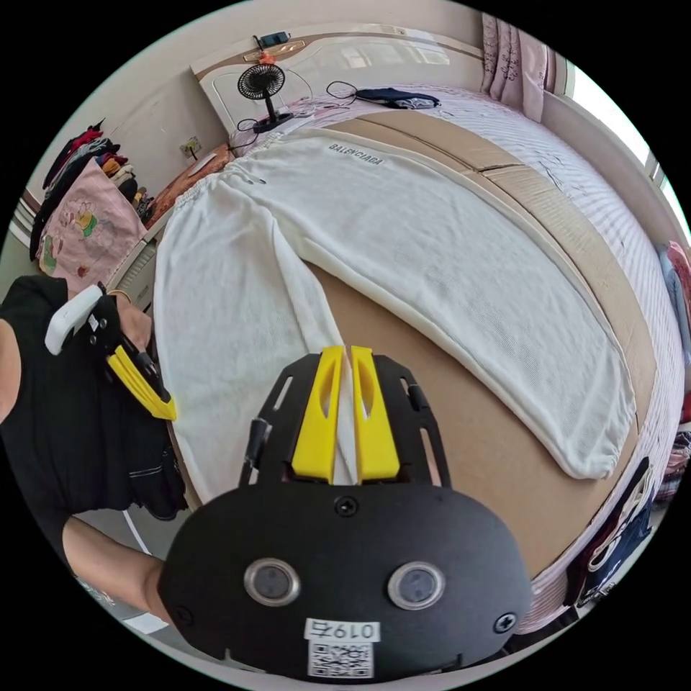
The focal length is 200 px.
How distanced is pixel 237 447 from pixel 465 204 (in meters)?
0.55

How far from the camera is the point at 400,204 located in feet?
0.96

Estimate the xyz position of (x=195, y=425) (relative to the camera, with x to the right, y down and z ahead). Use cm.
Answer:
(-25.4, 12.6, 26.4)

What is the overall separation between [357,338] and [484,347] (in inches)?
6.28

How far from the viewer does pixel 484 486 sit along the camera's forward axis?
183mm

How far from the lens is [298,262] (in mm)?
277

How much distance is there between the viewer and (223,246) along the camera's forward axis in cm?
32.8

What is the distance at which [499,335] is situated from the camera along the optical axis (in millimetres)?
222

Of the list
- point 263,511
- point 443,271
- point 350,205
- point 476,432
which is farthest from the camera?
point 350,205

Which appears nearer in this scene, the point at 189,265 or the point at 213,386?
the point at 213,386

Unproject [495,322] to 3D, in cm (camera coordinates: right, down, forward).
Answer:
(19.6, -3.5, 22.6)

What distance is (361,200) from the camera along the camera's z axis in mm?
309

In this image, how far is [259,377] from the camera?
10.06 inches

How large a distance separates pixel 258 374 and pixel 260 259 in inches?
7.20

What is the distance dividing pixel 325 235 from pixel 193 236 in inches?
14.75

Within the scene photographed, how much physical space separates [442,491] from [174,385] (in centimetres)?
42.8

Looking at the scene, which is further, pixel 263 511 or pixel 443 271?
pixel 443 271

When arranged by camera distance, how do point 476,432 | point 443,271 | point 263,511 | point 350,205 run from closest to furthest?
point 263,511
point 476,432
point 443,271
point 350,205

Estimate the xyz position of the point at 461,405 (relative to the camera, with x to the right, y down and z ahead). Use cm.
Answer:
(13.4, 6.7, 21.4)

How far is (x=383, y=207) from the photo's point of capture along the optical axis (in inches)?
11.67

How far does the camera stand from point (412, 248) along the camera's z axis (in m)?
0.27

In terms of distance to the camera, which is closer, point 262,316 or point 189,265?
point 262,316

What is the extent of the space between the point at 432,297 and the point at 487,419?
0.554 ft
